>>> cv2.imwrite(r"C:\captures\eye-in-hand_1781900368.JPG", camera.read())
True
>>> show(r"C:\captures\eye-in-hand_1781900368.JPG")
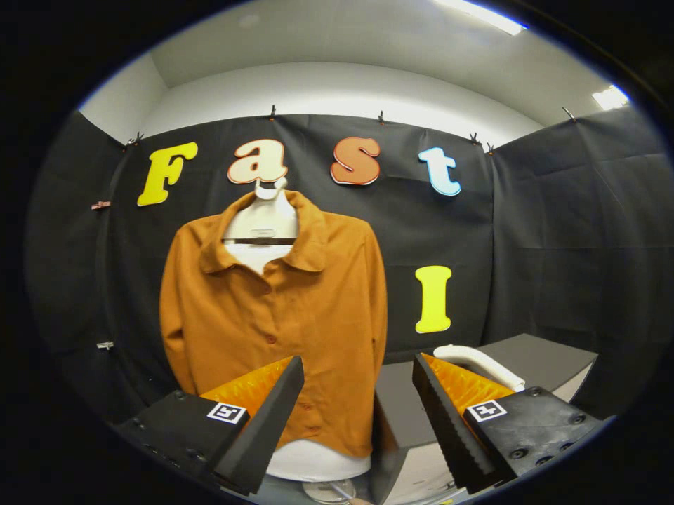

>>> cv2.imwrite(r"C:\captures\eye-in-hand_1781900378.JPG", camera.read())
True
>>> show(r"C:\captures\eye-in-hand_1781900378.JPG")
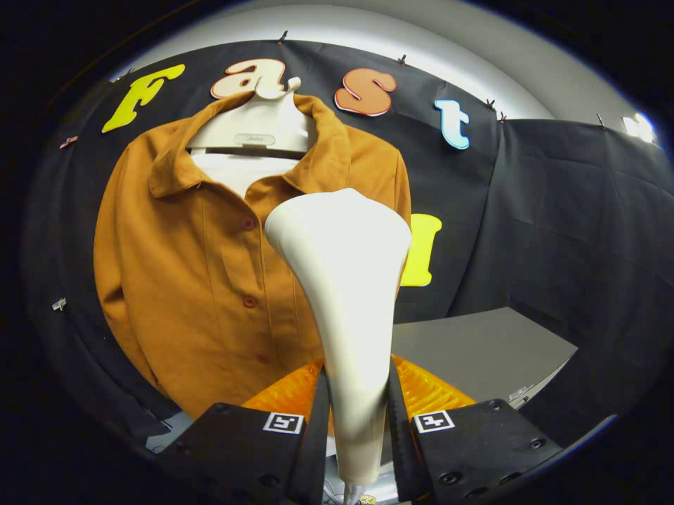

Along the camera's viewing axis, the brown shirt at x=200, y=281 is 22 centimeters out.
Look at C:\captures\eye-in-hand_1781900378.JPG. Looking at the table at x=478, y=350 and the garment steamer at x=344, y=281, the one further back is the table.
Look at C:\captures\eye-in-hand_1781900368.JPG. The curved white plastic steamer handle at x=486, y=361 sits 34 centimeters from the camera.
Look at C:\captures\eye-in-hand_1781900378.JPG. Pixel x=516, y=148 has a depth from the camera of 76 centimeters.
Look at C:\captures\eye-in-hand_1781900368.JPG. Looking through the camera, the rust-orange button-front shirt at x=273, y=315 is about 36 centimeters away.
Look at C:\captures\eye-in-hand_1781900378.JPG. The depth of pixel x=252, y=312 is 24 centimeters.
